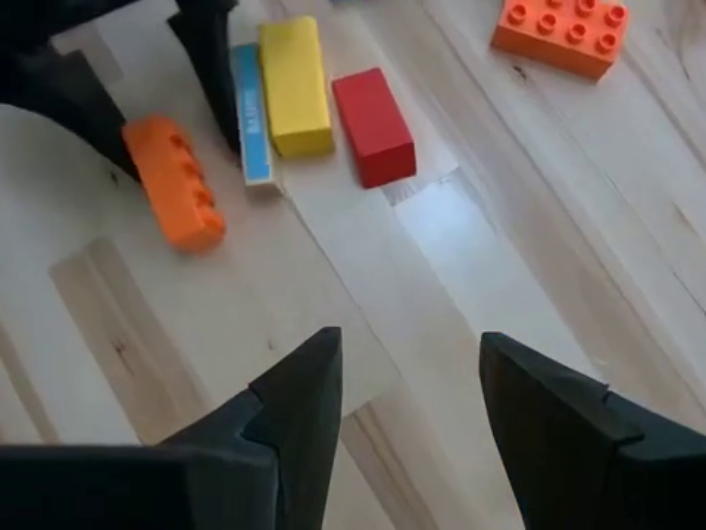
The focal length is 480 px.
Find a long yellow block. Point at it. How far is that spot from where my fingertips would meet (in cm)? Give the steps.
Where the fingertips would meet: pixel (415, 350), depth ≈ 10.9 cm
Long yellow block: pixel (290, 44), depth ≈ 23.8 cm
Ahead = object depth - fingertip depth = 23.8 - 10.9 = 12.9 cm
Right of the fingertips ≈ -5.0 cm
Down from the fingertips ≈ -13.0 cm
Distance = sqrt(ahead^2 + right^2 + down^2) = sqrt(12.9^2 + (-5.0)^2 + (-13.0)^2) = 19.0 cm
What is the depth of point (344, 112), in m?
0.239
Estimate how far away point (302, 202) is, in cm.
25.9
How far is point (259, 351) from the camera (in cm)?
25.1
